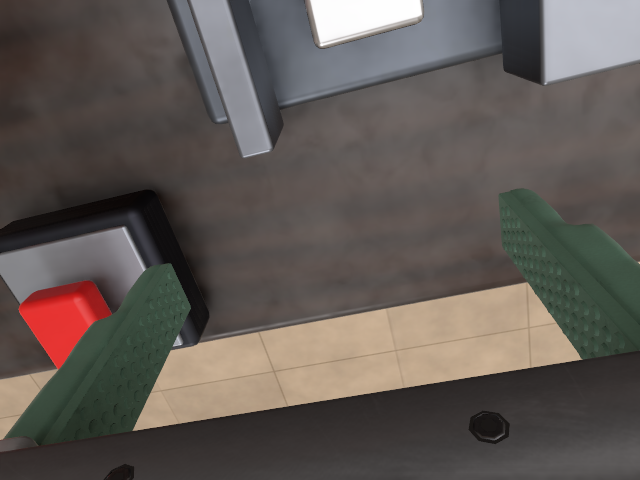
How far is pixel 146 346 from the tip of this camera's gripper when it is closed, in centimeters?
6.5

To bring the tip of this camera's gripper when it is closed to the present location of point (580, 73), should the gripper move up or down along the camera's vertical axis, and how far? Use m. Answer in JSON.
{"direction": "up", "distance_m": 0.087}

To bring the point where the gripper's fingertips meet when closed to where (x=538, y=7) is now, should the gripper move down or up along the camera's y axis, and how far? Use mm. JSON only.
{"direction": "up", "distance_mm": 114}

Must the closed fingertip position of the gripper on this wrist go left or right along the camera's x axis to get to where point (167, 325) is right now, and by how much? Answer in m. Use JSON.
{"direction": "left", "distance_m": 0.054}

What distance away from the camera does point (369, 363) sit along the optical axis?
142.2 cm

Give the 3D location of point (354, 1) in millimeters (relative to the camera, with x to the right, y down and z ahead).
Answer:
(15, -102, 190)

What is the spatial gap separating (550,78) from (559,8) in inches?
1.22

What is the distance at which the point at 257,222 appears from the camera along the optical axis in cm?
36.1

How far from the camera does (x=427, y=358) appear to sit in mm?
1407

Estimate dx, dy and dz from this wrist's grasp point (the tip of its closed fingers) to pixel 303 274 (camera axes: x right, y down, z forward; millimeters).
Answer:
(-19, 25, 230)

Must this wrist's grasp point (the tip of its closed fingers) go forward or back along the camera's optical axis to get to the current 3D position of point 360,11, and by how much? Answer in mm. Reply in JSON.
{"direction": "forward", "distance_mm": 39}

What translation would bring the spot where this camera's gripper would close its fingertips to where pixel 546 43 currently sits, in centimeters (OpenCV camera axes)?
(10.4, -9.9, 6.1)

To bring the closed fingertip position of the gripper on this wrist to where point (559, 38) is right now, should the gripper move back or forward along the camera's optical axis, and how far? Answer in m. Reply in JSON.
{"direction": "forward", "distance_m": 0.060}

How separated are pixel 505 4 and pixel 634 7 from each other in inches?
2.52

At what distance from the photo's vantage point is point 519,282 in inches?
15.08

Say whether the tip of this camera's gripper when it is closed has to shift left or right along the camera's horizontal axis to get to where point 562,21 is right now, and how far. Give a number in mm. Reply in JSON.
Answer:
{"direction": "right", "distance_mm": 109}

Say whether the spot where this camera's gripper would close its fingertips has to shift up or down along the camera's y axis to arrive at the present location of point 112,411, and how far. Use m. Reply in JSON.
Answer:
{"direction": "down", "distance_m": 0.037}

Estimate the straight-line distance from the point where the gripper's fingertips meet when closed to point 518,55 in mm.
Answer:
175

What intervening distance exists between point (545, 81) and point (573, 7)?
0.108 feet

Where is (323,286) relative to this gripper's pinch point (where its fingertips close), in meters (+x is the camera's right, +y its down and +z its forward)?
(-0.001, 0.036, 0.235)
